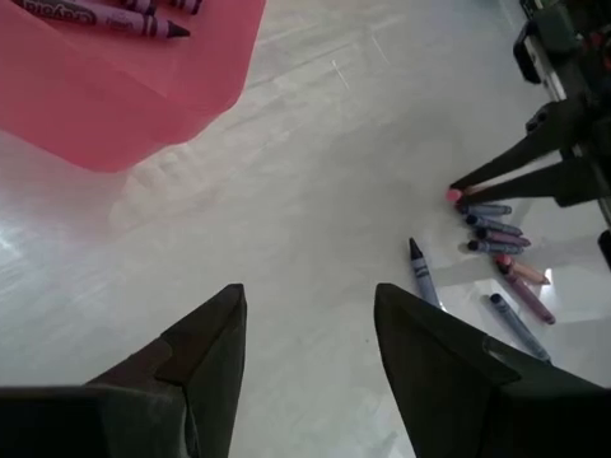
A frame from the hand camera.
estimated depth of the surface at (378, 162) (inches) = 11
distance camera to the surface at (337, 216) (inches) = 10
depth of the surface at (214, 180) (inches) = 8
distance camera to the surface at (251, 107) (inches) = 9
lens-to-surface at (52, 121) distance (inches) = 5
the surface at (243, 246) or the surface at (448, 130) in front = surface at (243, 246)
